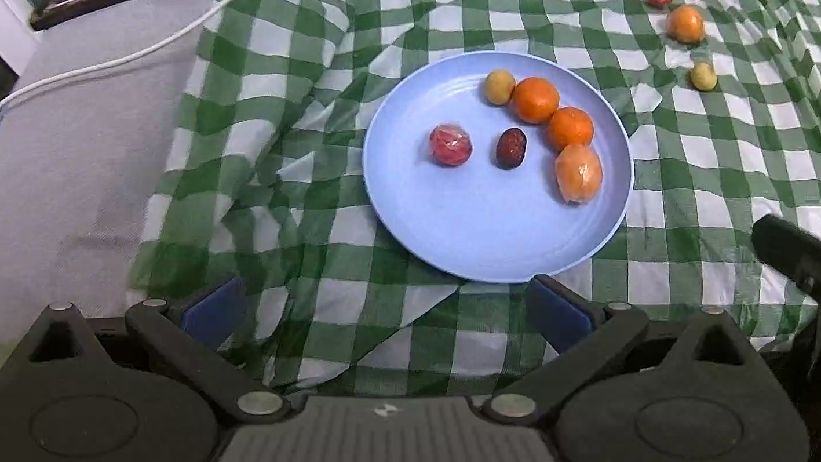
Reading across the image the way English is read, which one comes later, the dark red date or the yellow fruit at (703, 75)?
A) the dark red date
B) the yellow fruit
B)
Taking image rows numbered from the top, is the row of the yellow fruit at (703, 75) minus the row of the wrapped orange fruit at (577, 173) negative or positive?
A) positive
B) negative
B)
As a diptych made by cutting this image in two, which panel omits the yellow fruit at (703, 75), right or left?
A) right
B) left
B)
If this photo were flipped top to bottom, which half would the wrapped orange fruit at (577, 173) appear in, right or left?
A) left
B) right
B)
Scanning the image column by column from right to left, which do you reach first, the wrapped red fruit at (450, 144) or the wrapped orange fruit at (577, 173)?
A) the wrapped orange fruit
B) the wrapped red fruit
A)
